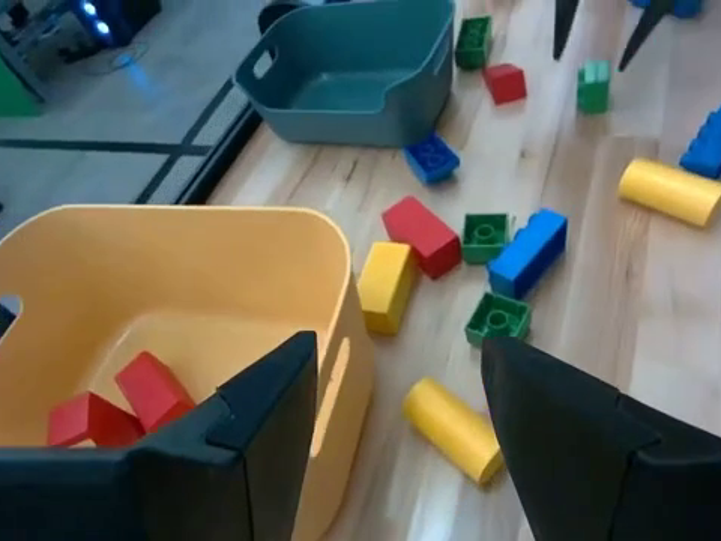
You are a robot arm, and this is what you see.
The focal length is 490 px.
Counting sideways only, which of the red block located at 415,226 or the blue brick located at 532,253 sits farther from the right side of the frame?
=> the red block
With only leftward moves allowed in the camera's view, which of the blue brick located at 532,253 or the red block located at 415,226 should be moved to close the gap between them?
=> the blue brick
